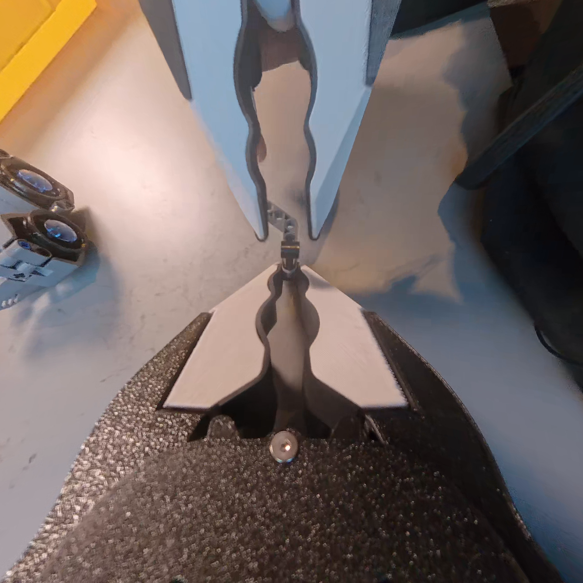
the spot at (493, 33) depth estimate: 20 cm
the pale tabletop located at (132, 151) depth value: 20 cm
camera depth of the small black pin located at (289, 252): 12 cm
the yellow bin located at (31, 47) z distance from camera: 21 cm
depth margin the spot at (395, 144) over the spot at (205, 490): 13 cm
distance from camera to the spot at (163, 273): 17 cm
the spot at (374, 48) or the spot at (580, 400) farther away: The spot at (580, 400)
lens-to-spot at (498, 301) distance: 14 cm
